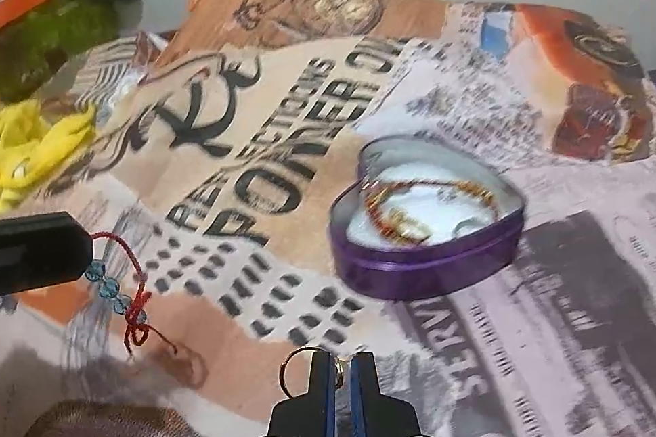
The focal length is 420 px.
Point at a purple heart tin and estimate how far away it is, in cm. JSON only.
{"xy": [429, 262], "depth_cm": 18.4}
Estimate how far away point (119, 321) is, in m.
0.169
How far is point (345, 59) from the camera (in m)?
0.339
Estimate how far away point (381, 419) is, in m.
0.091
